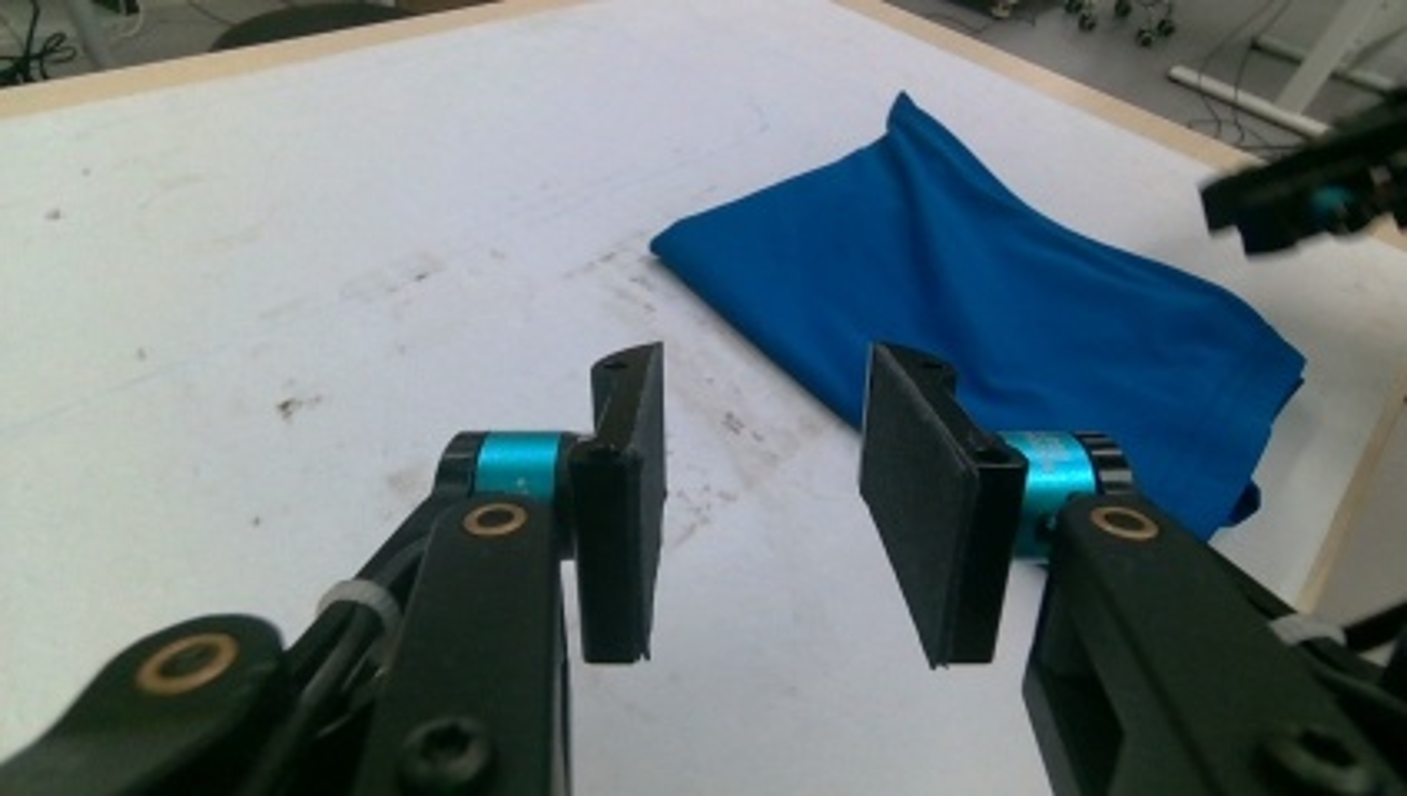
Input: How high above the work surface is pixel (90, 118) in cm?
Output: About 0.0 centimeters.
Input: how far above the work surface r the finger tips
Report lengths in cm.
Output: About 10.0 centimeters.
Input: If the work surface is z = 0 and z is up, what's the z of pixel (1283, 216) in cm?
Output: About 5.6 centimeters.
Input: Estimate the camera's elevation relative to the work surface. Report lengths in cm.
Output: About 18.7 centimeters.
